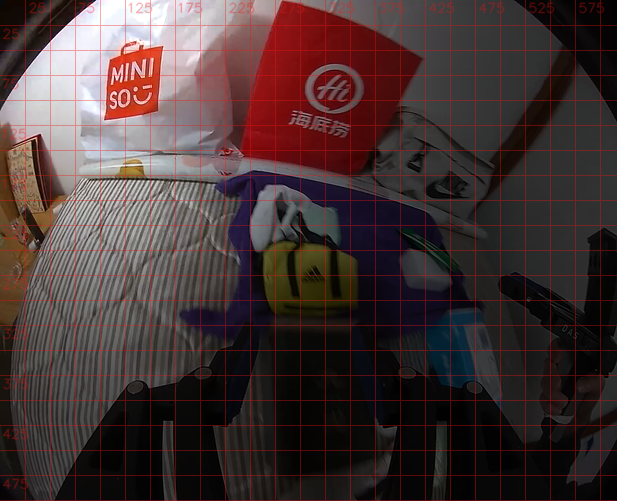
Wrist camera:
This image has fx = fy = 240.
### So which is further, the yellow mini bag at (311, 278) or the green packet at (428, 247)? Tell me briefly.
The green packet is farther.

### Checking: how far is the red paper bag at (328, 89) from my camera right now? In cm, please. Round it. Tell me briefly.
27 cm from the camera.

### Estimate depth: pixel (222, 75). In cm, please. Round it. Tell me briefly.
Estimated at 23 cm.

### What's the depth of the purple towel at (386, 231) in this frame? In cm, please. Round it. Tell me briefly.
It's roughly 37 cm from the lens.

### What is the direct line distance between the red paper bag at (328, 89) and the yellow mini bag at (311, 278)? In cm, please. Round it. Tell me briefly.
Roughly 27 cm in a straight line.

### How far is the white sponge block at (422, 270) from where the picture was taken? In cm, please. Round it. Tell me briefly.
It's about 30 cm away.

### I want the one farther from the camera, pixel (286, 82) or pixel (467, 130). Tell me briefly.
I'd go with pixel (467, 130).

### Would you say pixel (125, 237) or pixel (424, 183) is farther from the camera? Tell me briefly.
Pixel (424, 183) is deeper.

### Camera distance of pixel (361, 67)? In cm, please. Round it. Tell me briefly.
I'd estimate 24 cm.

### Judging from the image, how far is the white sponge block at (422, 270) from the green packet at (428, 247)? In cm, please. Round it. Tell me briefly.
That's roughly 6 cm.

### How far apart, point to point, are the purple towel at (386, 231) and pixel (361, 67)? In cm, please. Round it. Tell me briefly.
That's roughly 26 cm.

